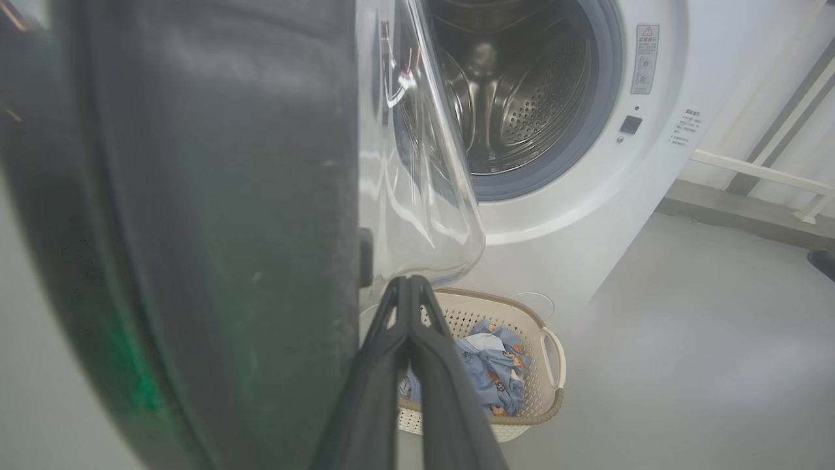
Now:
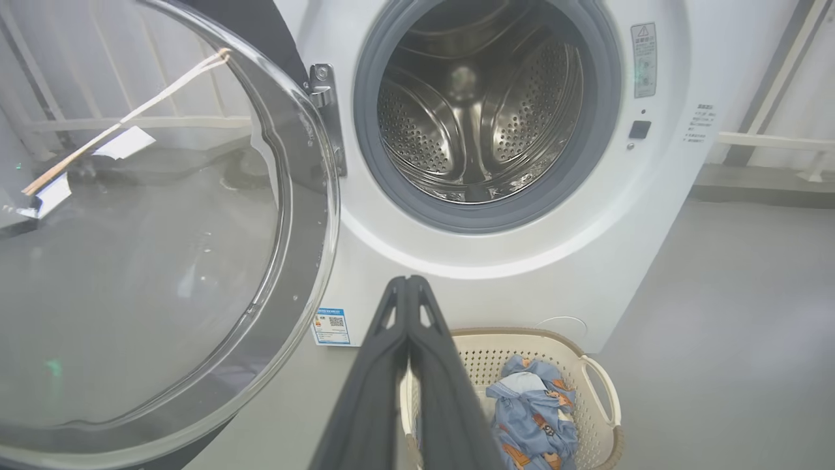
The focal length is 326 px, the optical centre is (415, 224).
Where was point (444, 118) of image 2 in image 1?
[460, 91]
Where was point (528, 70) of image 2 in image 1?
[546, 57]
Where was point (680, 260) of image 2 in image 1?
[659, 269]
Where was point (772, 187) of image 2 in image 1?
[767, 220]
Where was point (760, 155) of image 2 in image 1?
[763, 187]
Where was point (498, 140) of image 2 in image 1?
[508, 122]
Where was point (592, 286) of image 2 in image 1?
[564, 268]
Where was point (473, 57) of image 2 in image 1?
[496, 36]
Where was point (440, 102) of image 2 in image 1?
[458, 74]
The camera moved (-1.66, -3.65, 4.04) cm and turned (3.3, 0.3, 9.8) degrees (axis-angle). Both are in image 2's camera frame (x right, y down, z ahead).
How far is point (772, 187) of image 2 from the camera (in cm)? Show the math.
Same point in image 1: (767, 220)
Lens distortion: too large to triangulate
Estimated depth ≈ 113.1 cm
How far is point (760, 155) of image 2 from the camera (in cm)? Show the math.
Same point in image 1: (763, 187)
Lens distortion: too large to triangulate
Estimated depth ≈ 120.7 cm
